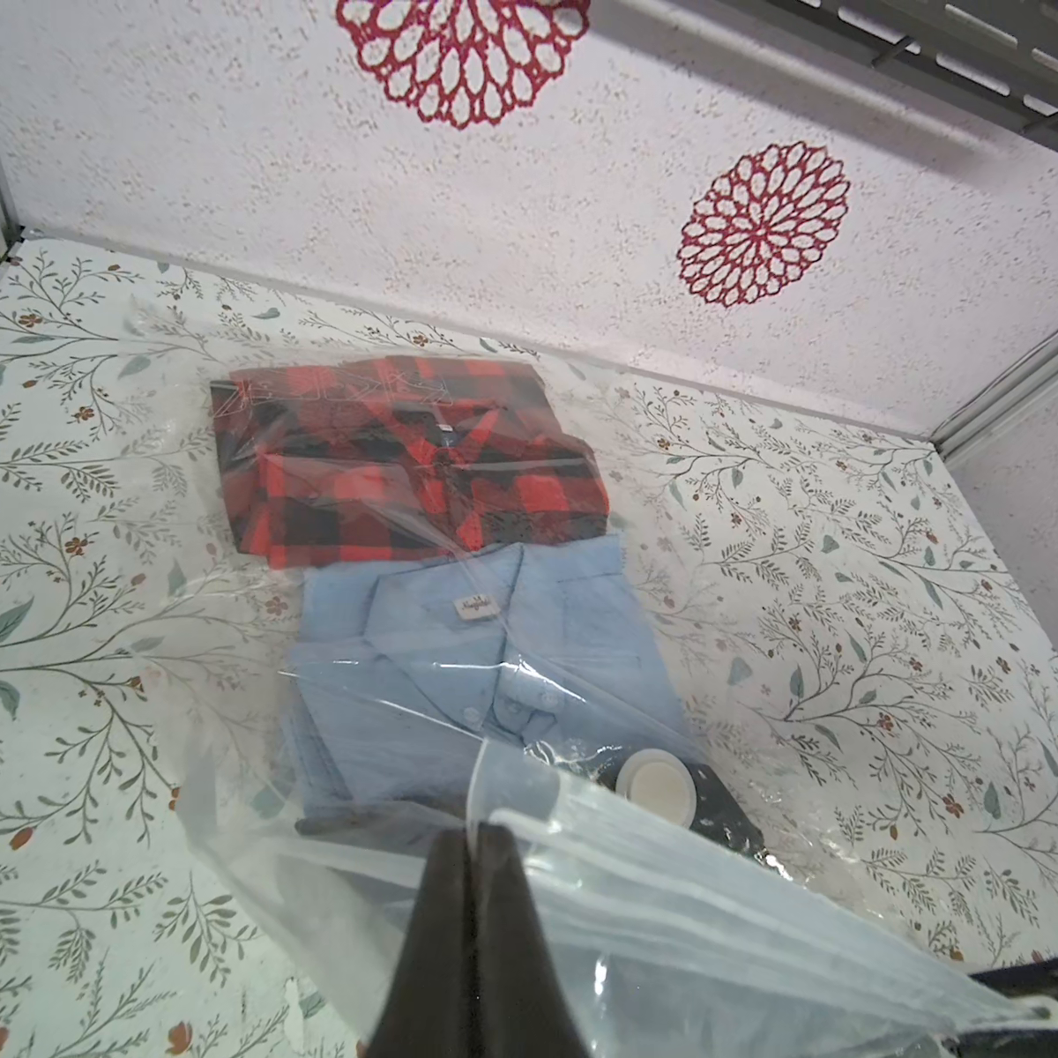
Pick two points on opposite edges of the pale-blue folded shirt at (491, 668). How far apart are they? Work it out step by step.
Real size ≈ 27.7 cm
Edges: (297, 694), (658, 646)
Size in pixels = √((658 − 297)² + (694 − 646)²) = 364 px
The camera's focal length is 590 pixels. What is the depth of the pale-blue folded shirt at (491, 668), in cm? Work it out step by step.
Depth = focal length × real size / size in pixels = 590 × 27.7 / 364 = 44.9 cm
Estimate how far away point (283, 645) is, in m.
0.403
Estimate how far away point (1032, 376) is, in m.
0.775
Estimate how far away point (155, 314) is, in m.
0.525
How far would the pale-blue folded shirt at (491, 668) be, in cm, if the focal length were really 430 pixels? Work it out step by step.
Depth = focal length × real size / size in pixels = 430 × 27.7 / 364 = 32.7 cm
